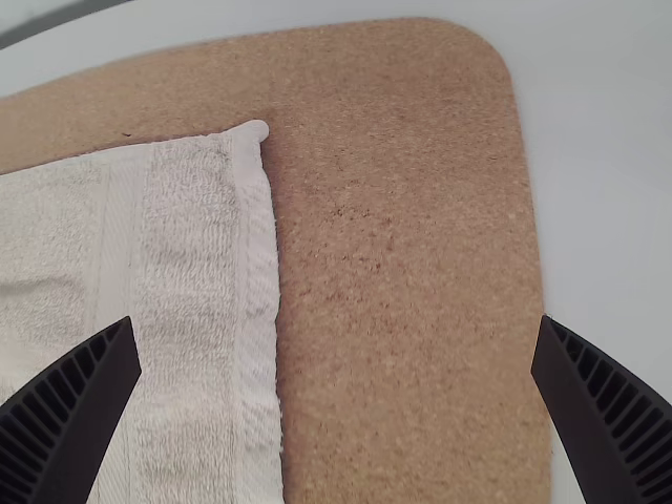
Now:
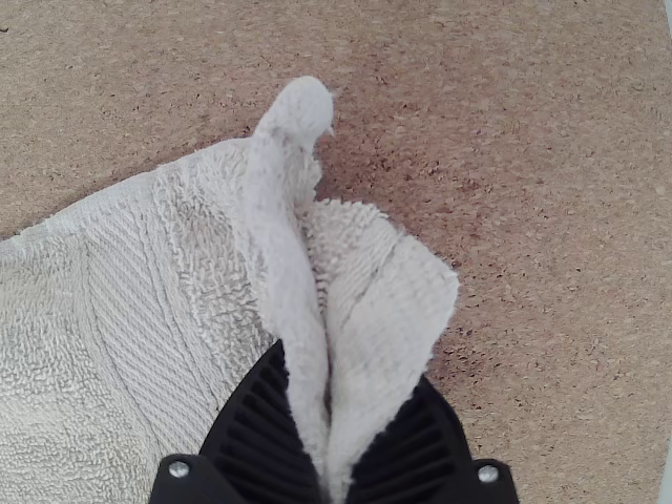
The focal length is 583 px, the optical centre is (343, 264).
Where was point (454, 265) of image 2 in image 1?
[377, 264]
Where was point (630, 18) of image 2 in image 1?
[493, 117]
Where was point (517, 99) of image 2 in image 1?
[415, 173]
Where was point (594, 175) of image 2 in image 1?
[464, 211]
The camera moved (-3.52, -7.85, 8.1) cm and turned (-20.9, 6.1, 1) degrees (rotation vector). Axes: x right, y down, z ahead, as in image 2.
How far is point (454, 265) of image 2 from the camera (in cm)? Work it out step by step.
Same point in image 1: (377, 264)
Lens distortion: small
Corrected for the turn = (377, 264) rotated by (20.9, -6.1, -1) degrees = (312, 41)
Parallax in y = 41 - 265 = -224 px
Pixels from centre = 41 - 264 = -223 px
Depth = (focal length * move down - pixels from centre * move ahead) / parallax = (583 * (-7.85) - (-223) * 8.1) / (-224) = (-4576.55 - (-1806.3)) / (-224) = -2770.25 / (-224) = 12.4 cm
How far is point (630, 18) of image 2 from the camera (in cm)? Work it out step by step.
Same point in image 1: (493, 117)
Lens distortion: too large to triangulate
Estimated depth: about 11.6 cm
